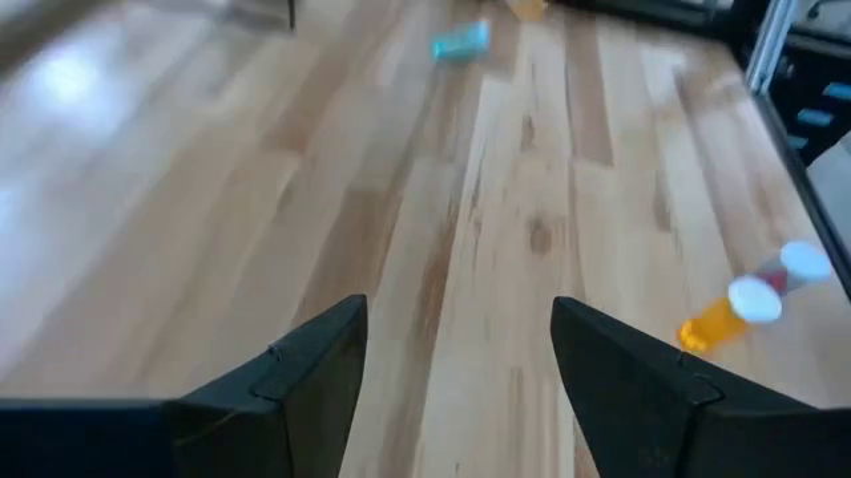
After mirroring the image top-to-bottom, which would appear higher, the light blue bottle at (459,45) or the orange medicine bottle at (751,306)? the orange medicine bottle
To move the view from the light blue bottle at (459,45) over to the orange medicine bottle at (751,306), should the camera pan right or left? right
If they were exactly equal in size, which would fill more of the frame: the orange medicine bottle at (751,306) or the light blue bottle at (459,45)? the orange medicine bottle
Suppose a toss meant for the orange medicine bottle at (751,306) hit the light blue bottle at (459,45) instead. Did it go wide to the right or left of the target, as seen by the camera? left
In a depth image where larger numbers mean farther from the camera, which would have the larger value, the orange medicine bottle at (751,306) or the light blue bottle at (459,45)? the light blue bottle
